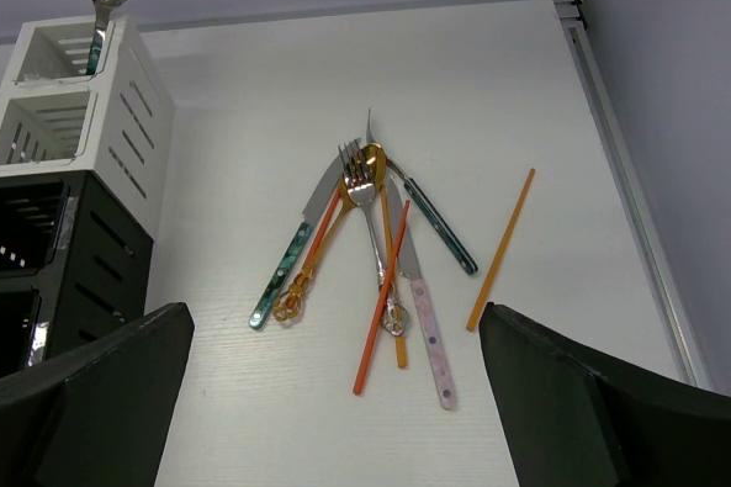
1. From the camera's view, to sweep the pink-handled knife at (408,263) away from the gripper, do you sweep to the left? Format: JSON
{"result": "no"}
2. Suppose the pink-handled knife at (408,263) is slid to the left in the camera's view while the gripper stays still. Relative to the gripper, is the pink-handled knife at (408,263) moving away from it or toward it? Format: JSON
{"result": "toward it"}
